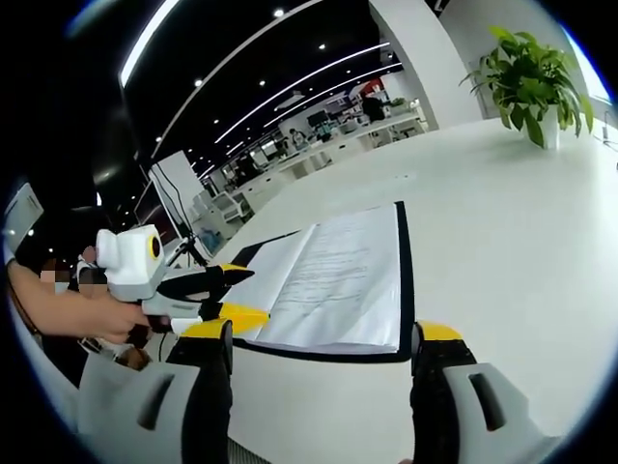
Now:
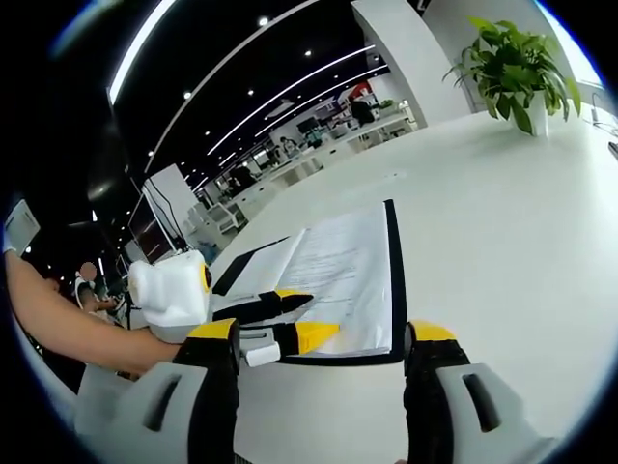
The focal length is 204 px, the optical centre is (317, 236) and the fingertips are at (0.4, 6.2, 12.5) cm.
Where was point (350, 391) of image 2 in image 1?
[355, 389]
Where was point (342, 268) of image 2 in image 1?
[352, 267]
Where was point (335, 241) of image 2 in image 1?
[346, 238]
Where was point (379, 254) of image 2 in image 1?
[390, 255]
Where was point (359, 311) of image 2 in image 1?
[367, 310]
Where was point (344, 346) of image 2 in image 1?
[352, 344]
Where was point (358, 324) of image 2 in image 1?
[366, 322]
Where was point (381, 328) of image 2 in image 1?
[389, 327]
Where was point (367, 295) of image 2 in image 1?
[375, 294]
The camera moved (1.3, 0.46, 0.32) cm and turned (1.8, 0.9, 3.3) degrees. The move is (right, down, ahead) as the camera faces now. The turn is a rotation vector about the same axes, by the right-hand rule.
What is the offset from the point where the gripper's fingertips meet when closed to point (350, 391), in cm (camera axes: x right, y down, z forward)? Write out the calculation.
Match in image 1: (355, 389)
Lens distortion: too large to triangulate
Estimated depth: about 13.8 cm
Right of the camera: about 2.8 cm
Down from the camera: about 13.5 cm
From the fingertips = (right, down, depth) - fingertips = (2.8, 13.5, 13.8) - (0.4, 6.2, 12.5) = (2.4, 7.3, 1.3) cm
Is that point where the fingertips would close? no
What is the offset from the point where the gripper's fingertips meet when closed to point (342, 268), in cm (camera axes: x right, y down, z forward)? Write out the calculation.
Match in image 1: (352, 267)
Lens distortion: small
Without the rotation = (352, 267) rotated by (-1.8, -0.9, -3.3) degrees = (351, 272)
Parallax in x = 351 - 342 = 9 px, too small to triangulate
Estimated depth: about 28.0 cm
Right of the camera = (x - centre x) * depth / focal length = (342 - 317) * 28.0 / 204 = 3.4 cm
Down from the camera = (y - centre y) * depth / focal length = (268 - 236) * 28.0 / 204 = 4.4 cm
From the fingertips = (right, down, depth) - fingertips = (3.4, 4.4, 28.0) - (0.4, 6.2, 12.5) = (3.0, -1.8, 15.5) cm
Is that point where the fingertips would close? no
